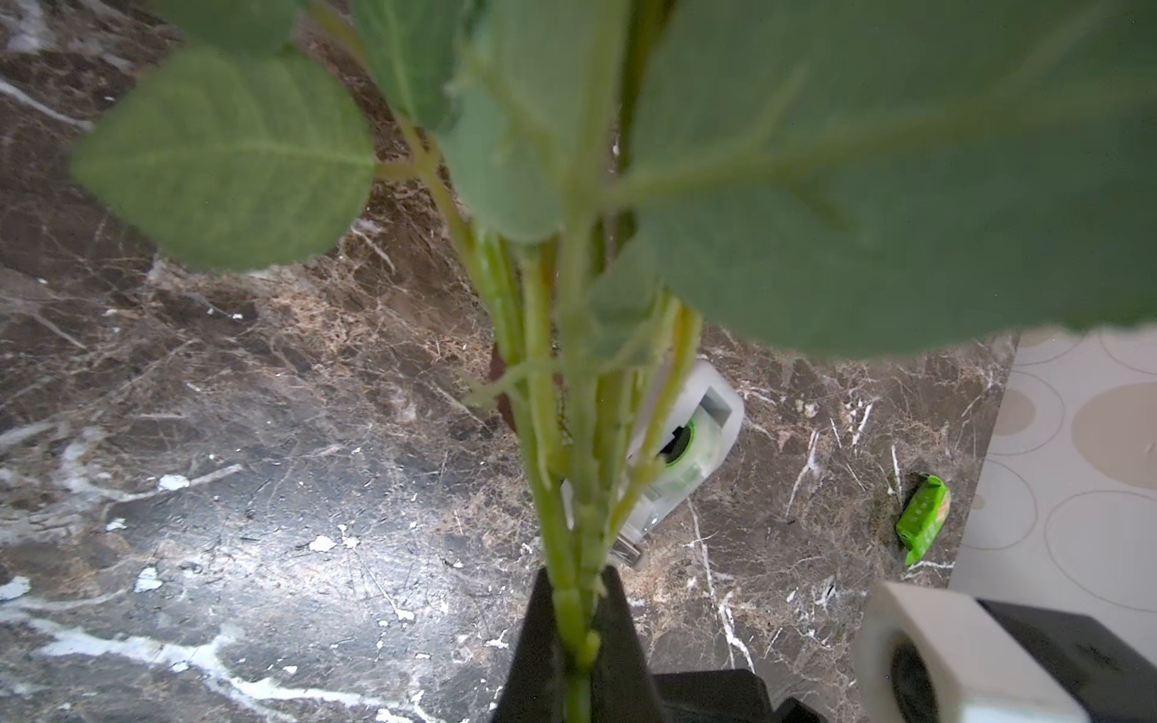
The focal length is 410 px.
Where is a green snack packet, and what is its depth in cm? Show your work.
Position in the image: (922, 520)
Edge pixels: (905, 546), (945, 484)
Span in pixels = sqrt((945 - 905)^2 + (546 - 484)^2) = 74 px
Real span: about 6.8 cm
Depth = focal length * real span / span in pixels = 410 * 6.8 / 74 = 37.7 cm
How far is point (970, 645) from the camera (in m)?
0.088
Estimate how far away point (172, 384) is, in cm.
16.8
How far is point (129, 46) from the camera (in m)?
0.155
